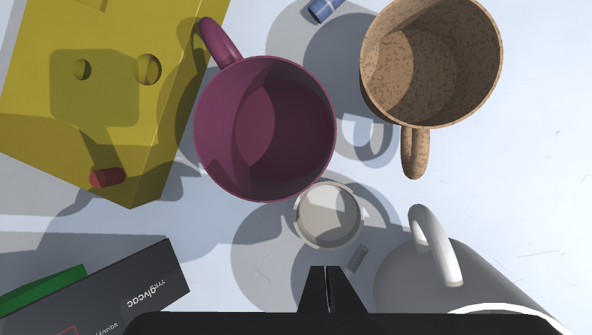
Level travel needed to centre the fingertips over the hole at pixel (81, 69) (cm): 19.0
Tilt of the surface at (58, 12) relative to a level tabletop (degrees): 0
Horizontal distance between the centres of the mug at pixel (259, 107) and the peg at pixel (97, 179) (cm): 11.0
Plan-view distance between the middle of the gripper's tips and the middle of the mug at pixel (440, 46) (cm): 11.0
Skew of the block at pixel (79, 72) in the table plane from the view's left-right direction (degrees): 68
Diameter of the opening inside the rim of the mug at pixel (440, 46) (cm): 7.0
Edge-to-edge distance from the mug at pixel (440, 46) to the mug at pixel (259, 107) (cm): 2.0
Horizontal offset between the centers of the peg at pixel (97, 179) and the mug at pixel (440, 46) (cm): 20.5
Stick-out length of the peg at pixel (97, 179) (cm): 2.0
